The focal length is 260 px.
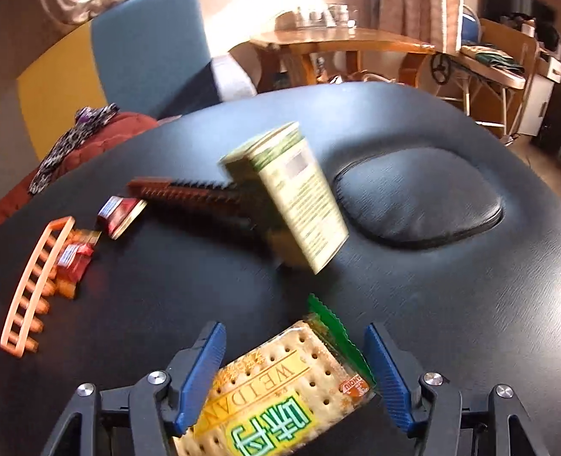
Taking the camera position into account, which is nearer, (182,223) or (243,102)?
(182,223)

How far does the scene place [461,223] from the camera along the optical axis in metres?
0.164

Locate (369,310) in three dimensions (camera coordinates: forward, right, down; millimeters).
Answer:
(133, 49, 44)

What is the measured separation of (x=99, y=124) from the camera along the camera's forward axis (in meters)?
0.500

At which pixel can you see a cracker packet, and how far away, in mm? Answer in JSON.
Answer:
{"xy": [278, 405], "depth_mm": 87}

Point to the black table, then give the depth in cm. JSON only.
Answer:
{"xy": [466, 320], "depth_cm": 11.7}

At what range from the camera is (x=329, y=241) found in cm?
13.8

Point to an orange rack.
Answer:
(35, 286)

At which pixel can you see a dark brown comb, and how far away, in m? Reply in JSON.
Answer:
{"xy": [193, 198], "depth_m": 0.180}

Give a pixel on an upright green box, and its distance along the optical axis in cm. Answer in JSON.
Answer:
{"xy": [295, 196], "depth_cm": 12.1}

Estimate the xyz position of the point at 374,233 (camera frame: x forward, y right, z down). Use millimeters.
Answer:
(170, 63, 3)

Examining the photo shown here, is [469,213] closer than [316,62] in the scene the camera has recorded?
Yes

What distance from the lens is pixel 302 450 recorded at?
87mm

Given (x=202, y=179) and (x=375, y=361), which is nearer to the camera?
(x=375, y=361)

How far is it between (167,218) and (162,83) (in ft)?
2.501

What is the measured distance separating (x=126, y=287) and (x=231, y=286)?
84 millimetres

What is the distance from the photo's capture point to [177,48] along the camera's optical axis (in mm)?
665

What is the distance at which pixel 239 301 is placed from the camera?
0.147 m

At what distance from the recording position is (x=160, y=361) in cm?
12.6

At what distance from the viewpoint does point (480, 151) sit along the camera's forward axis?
23.0 cm

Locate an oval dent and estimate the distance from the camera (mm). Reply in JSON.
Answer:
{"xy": [419, 209], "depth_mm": 178}

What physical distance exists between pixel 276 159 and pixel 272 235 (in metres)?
0.043

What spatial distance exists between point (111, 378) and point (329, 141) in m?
0.270
